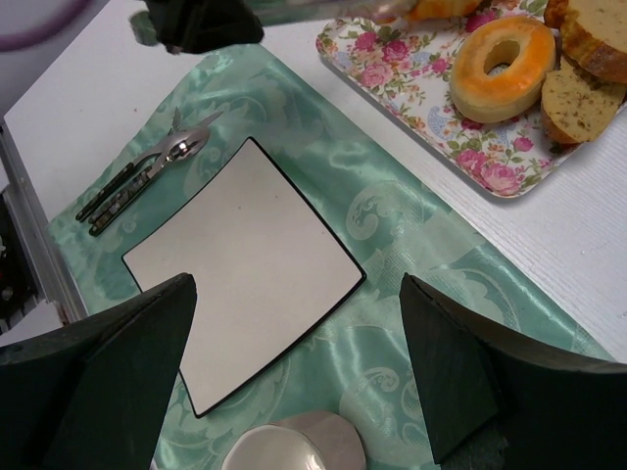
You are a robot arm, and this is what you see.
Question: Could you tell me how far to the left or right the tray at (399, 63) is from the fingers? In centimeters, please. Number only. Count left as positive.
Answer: -9.6

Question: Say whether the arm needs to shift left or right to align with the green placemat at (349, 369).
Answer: right

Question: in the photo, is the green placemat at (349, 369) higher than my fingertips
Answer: no

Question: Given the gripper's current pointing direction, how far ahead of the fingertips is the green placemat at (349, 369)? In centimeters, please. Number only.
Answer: 4.6

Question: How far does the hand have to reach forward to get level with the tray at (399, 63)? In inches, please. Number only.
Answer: 12.9

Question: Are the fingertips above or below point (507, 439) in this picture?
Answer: above

